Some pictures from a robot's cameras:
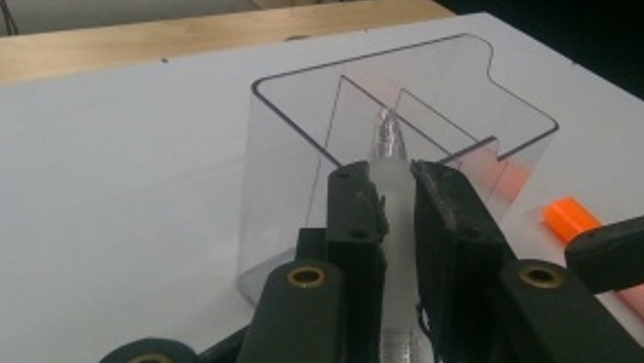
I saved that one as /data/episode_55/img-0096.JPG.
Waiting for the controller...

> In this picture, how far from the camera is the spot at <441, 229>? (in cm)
8.1
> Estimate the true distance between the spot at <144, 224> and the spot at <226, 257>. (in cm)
4.4
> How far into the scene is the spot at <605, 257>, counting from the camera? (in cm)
16.3
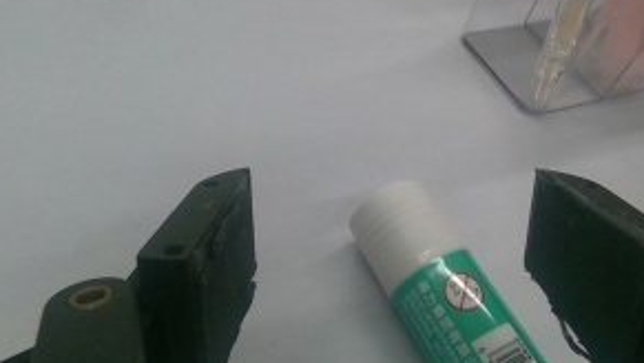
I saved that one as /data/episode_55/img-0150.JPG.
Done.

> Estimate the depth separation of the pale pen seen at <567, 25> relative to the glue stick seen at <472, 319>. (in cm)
6.4
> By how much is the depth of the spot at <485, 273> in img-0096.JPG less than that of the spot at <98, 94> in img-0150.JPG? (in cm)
10.3
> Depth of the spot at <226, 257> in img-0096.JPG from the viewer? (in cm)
23.1
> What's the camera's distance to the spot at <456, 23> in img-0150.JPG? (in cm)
24.0
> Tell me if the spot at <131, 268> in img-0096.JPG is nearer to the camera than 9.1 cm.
No.
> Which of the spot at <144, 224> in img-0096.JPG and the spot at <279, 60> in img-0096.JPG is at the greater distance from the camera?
spot at <279, 60> in img-0096.JPG
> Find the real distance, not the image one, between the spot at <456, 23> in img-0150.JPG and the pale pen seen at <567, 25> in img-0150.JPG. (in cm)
7.0
